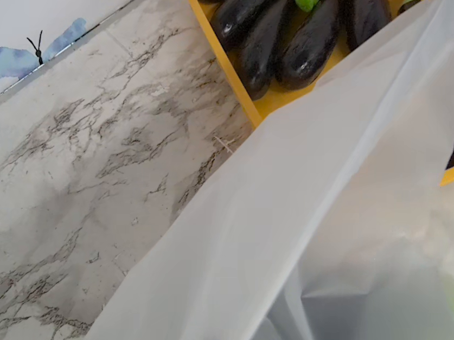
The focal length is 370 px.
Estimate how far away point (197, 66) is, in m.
0.42
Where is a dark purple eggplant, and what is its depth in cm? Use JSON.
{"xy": [368, 17], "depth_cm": 36.5}
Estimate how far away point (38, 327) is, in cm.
31.4
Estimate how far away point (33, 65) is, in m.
0.48
